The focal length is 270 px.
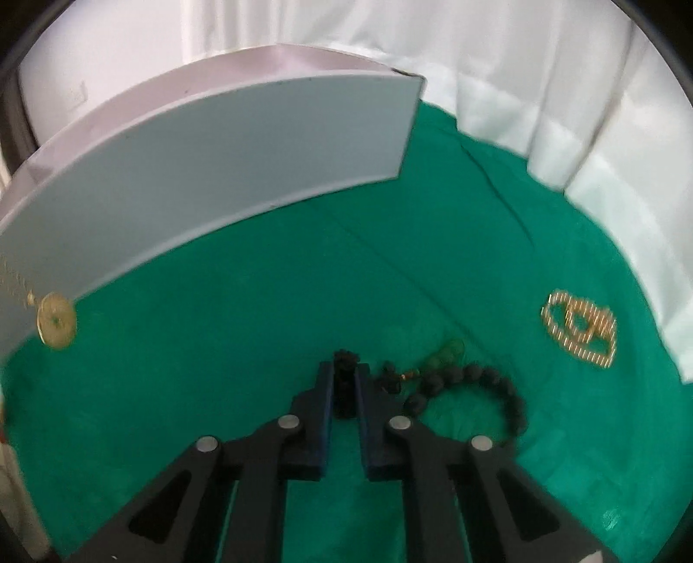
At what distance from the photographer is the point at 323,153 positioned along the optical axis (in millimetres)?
164

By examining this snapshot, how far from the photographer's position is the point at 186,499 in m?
0.042

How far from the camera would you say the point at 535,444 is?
0.108 m

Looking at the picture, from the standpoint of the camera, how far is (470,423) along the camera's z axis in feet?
0.386

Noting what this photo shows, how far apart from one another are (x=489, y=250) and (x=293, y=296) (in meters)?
0.150

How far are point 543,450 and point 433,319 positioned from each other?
113 mm

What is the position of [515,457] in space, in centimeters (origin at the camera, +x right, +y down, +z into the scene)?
(9.7, 8.9, 10.5)

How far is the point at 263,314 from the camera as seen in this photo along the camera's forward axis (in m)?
0.140

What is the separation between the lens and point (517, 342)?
14.3 centimetres

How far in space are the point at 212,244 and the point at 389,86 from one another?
0.162 meters

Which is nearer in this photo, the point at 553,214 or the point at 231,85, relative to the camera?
the point at 231,85

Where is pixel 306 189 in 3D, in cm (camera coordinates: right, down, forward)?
(-2.8, -8.2, 18.6)

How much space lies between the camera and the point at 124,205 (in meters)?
0.112

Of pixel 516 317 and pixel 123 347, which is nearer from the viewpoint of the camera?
pixel 123 347

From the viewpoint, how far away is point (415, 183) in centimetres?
21.4

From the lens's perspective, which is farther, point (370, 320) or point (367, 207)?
point (367, 207)

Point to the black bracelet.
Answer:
[477, 381]

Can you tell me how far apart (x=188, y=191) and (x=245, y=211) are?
0.155 feet
